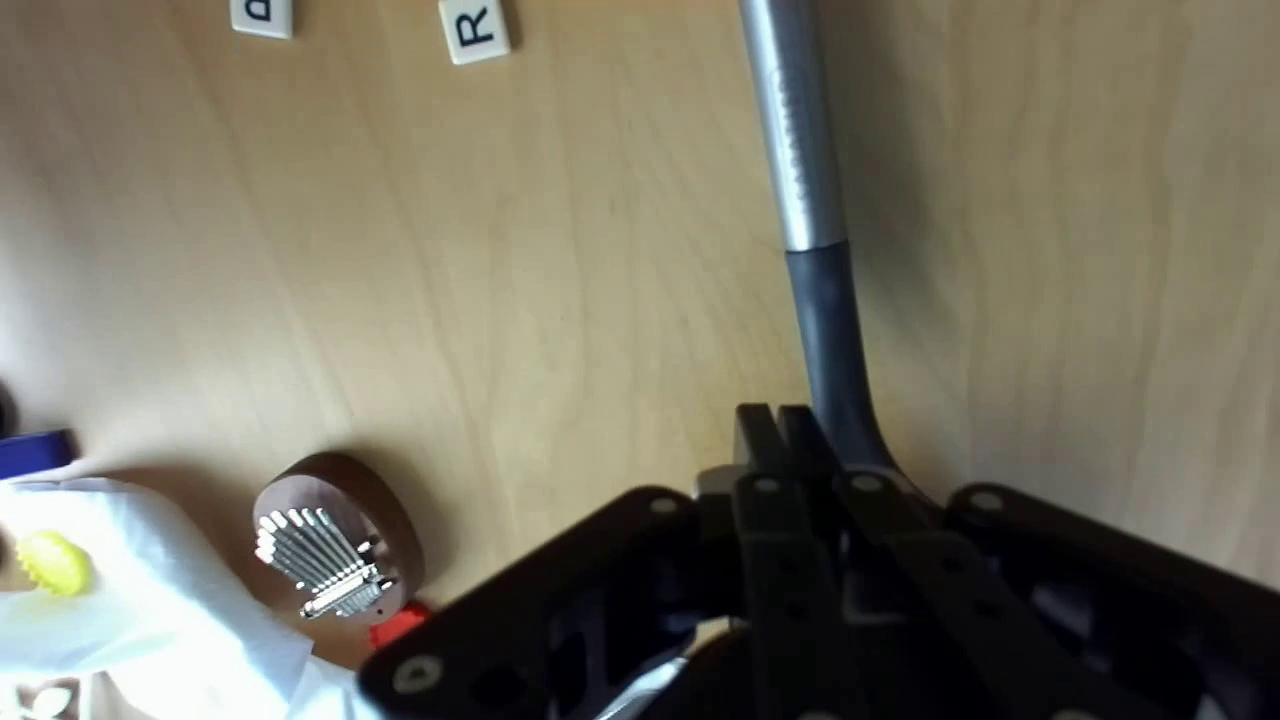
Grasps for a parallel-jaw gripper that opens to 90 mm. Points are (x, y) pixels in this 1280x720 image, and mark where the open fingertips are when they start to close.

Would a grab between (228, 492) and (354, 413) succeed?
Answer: No

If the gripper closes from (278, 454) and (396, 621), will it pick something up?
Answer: Yes

